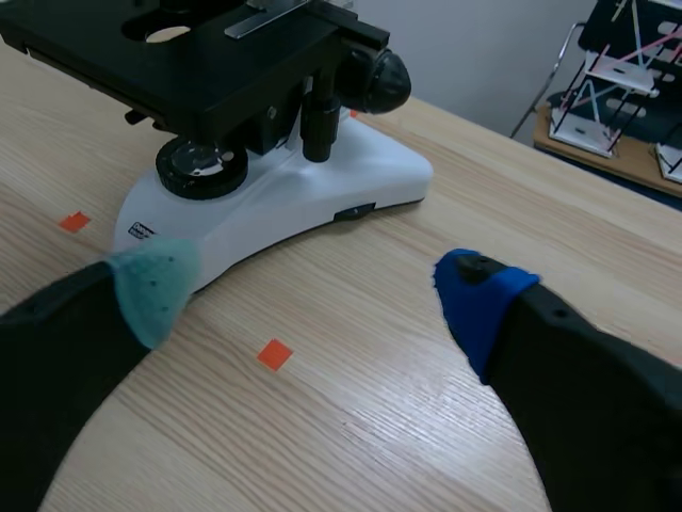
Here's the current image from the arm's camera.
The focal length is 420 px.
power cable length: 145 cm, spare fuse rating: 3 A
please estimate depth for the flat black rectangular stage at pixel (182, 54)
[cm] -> 20.1
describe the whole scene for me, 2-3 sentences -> A microscope with a white base and black stage stands on a light wood-grain table marked with small orange-red squares. Two dark gripper fingers, one with a teal tip covering and one with a blue one, come in from the lower corners. In the upper right background there's a pale wall and some white pieces joined by thin coloured rods.
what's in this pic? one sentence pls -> A white and black microscope sits on a light wood table, with two dark gripper fingers reaching in from the bottom corners.
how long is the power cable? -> The power cable is 145 cm long.
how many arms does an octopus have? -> Eight
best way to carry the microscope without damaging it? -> Both hands, supporting the base.
